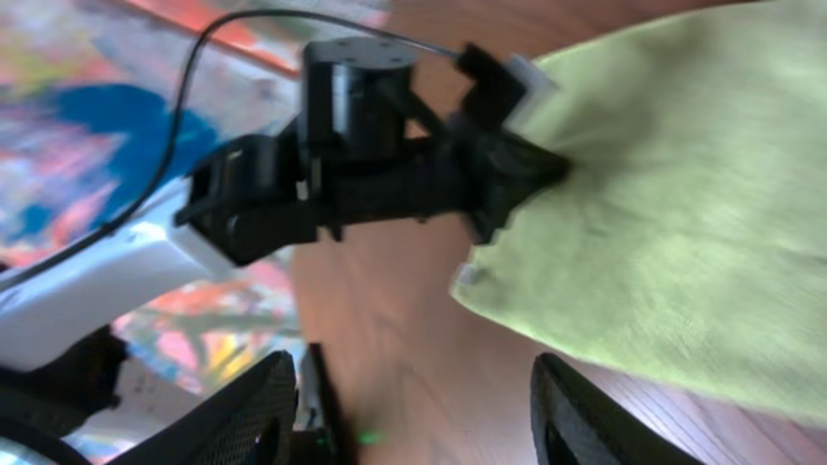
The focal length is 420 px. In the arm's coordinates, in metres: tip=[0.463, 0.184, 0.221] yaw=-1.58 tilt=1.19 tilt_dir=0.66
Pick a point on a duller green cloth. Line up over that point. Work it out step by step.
Duller green cloth: pixel (653, 269)
Where the gripper would land: (792, 395)
Gap right in the image ≈ -0.055 m
Gap up in the image ≈ 0.080 m
Image right, in the arm's axes = (cos(yaw), sin(yaw)) = (cos(-1.58), sin(-1.58)) = (-0.009, -1.000)
Image up, in the arm's axes = (-sin(yaw), cos(yaw)) = (1.000, -0.009)
Move = gap right · image right + gap up · image up = -0.055 · (-0.009, -1.000) + 0.080 · (1.000, -0.009) = (0.080, 0.054) m
Goal = tip + move = (0.463, 0.184) + (0.080, 0.054) = (0.543, 0.238) m
Length of the move = √(0.080² + 0.054²) = 0.097 m
Lined up before the move (within 0.02 m)? 0.097 ≥ 0.02, so no
